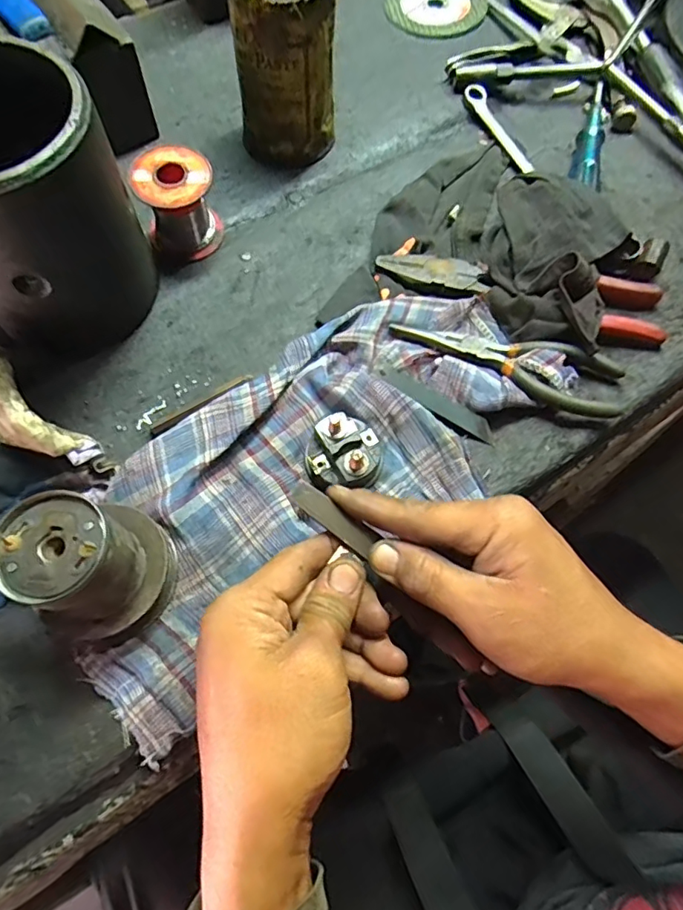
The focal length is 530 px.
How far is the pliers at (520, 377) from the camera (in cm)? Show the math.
Opposite edges: (389, 327), (621, 411)
Physical size across the view ≈ 16.4 cm
Apparent size = √((621 - 389)² + (411 - 327)²) = 247 px
Depth = focal length × physical size / apparent size = 530 × 16.4 / 247 = 35.2 cm
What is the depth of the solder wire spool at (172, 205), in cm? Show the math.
Opposite edges: (157, 146), (201, 260)
Physical size across the view ≈ 8.7 cm
Apparent size = √((201 - 157)² + (260 - 146)²) = 122 px
Depth = focal length × physical size / apparent size = 530 × 8.7 / 122 = 37.8 cm
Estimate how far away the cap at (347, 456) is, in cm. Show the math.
Opposite edges: (342, 412), (342, 486)
Physical size across the view ≈ 4.4 cm
Apparent size = 486 - 412 = 74 px
Depth = focal length × physical size / apparent size = 530 × 4.4 / 74 = 31.5 cm
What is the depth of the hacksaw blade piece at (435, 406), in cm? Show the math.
Opposite edges: (380, 372), (491, 436)
Physical size across the view ≈ 8.3 cm
Apparent size = √((491 - 380)² + (436 - 372)²) = 128 px
Depth = focal length × physical size / apparent size = 530 × 8.3 / 128 = 34.4 cm
